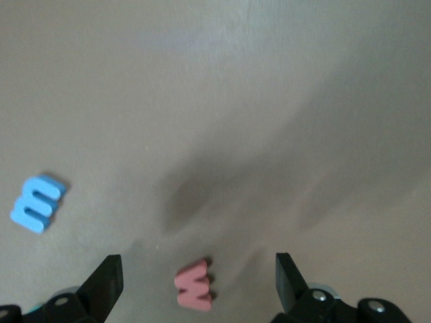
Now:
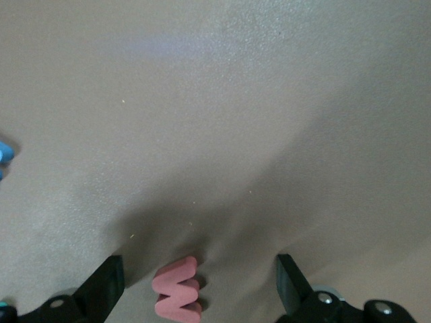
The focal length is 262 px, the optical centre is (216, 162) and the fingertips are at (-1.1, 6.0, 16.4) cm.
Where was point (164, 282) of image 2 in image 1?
[183, 280]
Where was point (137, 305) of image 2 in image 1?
[163, 297]
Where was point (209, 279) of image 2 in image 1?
[217, 276]
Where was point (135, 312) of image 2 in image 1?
[162, 302]
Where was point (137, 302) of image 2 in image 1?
[163, 295]
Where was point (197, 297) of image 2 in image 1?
[208, 290]
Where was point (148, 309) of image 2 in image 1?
[172, 300]
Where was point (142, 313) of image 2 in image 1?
[167, 303]
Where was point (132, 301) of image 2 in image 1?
[159, 295]
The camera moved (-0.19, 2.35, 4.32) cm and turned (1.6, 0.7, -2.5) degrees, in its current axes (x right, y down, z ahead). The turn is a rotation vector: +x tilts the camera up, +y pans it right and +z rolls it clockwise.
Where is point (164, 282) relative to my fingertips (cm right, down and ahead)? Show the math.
Match in image 1: (183, 280)
Lens distortion: small
With the camera's turn undone = (183, 280) rotated by (-1.6, -0.7, 2.5) degrees = (174, 287)
Parallax in x = 174 - 164 = 10 px
Pixels from centre = 174 - 216 = -42 px
Depth = (focal length * move right - pixels from centre * move ahead) / parallax = (262 * (-0.19) - (-42) * 4.32) / 10 = (-49.78 - (-181.44)) / 10 = 131.66 / 10 = 13.2 cm
Right of the camera = (x - centre x) * depth / focal length = (164 - 216) * 13.2 / 262 = -2.6 cm
Down from the camera = (y - centre y) * depth / focal length = (282 - 162) * 13.2 / 262 = 6.0 cm
Offset = (right, down, depth) - fingertips = (-2.6, 6.0, 13.2) - (-1.1, 6.0, 16.4) = (-1.5, 0.0, -3.2) cm
Between the fingers? maybe
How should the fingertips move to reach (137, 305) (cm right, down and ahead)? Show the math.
Match in image 1: (163, 297)
Lens distortion: small
With the camera's turn undone = (163, 297) rotated by (-1.6, -0.7, 2.5) degrees = (153, 304)
Parallax in x = 153 - 137 = 16 px
Pixels from centre = 153 - 216 = -63 px
Depth = (focal length * move right - pixels from centre * move ahead) / parallax = (262 * (-0.19) - (-63) * 4.32) / 16 = (-49.78 - (-272.16)) / 16 = 222.38 / 16 = 13.9 cm
Right of the camera ~ -4.3 cm
Down from the camera ~ 7.7 cm
Offset = (right, down, depth) - fingertips = (-4.3, 7.7, 13.9) - (-1.1, 6.0, 16.4) = (-3.2, 1.7, -2.5) cm
Between the fingers? maybe
